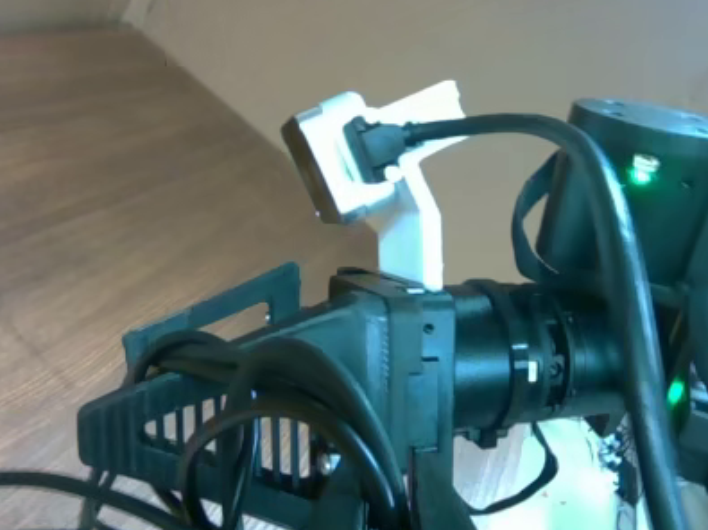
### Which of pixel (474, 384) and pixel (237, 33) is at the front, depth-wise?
pixel (474, 384)

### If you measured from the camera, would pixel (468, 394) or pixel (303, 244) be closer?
pixel (468, 394)

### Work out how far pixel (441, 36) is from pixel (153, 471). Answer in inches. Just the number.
27

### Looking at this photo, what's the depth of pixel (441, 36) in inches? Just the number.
28

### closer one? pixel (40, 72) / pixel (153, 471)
pixel (153, 471)

